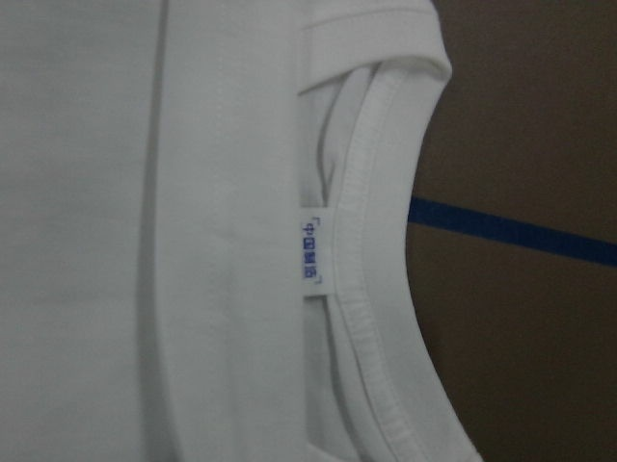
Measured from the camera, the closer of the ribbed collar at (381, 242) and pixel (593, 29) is the ribbed collar at (381, 242).
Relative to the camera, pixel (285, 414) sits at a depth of 14.2 cm.
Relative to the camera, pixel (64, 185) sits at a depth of 12.9 cm.
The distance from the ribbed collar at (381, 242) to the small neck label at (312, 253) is 2.6 cm.
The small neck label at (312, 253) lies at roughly 15.1 cm from the camera.
